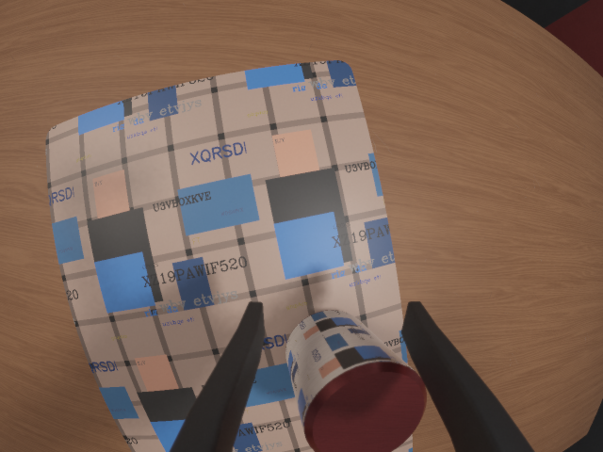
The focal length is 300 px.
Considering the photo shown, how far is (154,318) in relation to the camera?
0.224 meters

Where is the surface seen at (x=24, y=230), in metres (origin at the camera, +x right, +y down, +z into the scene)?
(-0.271, 0.004, 0.203)

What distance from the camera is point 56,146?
207 millimetres

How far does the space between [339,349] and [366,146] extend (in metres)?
0.169

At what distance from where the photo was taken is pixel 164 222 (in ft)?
0.738

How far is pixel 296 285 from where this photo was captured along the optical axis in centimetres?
24.1

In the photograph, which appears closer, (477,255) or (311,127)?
(311,127)

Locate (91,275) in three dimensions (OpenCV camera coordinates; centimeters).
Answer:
(-18.4, 4.3, 21.5)

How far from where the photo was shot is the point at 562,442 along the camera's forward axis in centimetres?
32.2

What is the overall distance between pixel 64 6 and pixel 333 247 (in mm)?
409

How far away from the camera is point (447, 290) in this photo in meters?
0.263

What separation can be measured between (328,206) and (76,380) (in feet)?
0.989

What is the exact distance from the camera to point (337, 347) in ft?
0.550

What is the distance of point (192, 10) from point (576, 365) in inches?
28.61

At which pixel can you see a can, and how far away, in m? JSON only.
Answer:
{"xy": [351, 386], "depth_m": 0.134}

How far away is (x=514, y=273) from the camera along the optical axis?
0.277 meters

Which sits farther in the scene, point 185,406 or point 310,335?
point 185,406
